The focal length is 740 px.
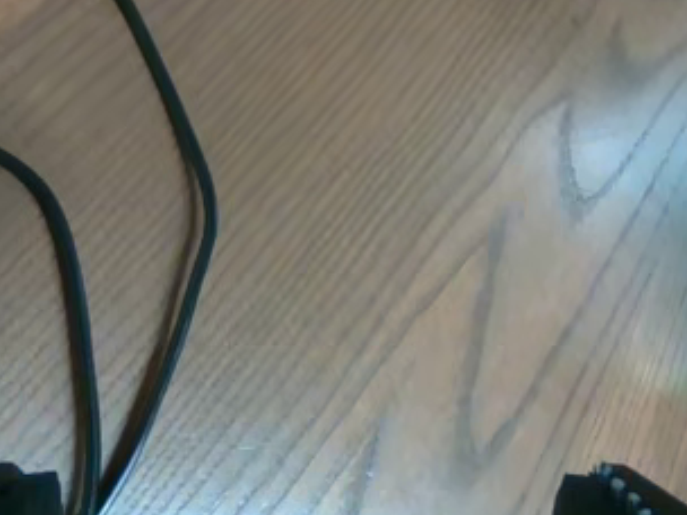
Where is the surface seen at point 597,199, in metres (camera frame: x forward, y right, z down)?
(0.372, 0.127, -0.029)

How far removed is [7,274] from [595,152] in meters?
0.289

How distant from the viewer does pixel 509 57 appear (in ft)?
1.151

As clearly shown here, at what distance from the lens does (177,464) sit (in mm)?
226

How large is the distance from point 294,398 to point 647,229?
0.234m

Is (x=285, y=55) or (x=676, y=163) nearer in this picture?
(x=285, y=55)

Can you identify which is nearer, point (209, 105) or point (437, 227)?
point (209, 105)

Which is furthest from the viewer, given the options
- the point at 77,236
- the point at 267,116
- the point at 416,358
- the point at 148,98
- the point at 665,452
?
the point at 665,452

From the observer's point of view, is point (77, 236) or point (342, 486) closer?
point (77, 236)

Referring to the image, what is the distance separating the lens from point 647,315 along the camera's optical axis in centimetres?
38.2

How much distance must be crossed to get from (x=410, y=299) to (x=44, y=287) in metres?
0.139

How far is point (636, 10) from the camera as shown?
1.391 feet

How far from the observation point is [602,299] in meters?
0.361

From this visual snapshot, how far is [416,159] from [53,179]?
0.148 meters

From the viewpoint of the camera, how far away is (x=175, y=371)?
23.0 cm

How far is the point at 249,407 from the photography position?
24.4cm

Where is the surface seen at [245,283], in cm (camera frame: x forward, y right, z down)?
(25.0, -3.4, 0.9)

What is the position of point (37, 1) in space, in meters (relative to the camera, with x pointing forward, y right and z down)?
(0.223, -0.096, -0.080)

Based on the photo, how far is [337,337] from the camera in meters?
0.268

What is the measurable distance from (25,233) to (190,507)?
97mm

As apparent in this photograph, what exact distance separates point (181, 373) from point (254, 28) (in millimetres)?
128

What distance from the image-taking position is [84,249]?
0.220 metres

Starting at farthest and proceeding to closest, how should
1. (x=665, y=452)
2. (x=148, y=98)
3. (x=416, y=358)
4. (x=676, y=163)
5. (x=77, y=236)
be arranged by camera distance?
(x=676, y=163)
(x=665, y=452)
(x=416, y=358)
(x=148, y=98)
(x=77, y=236)
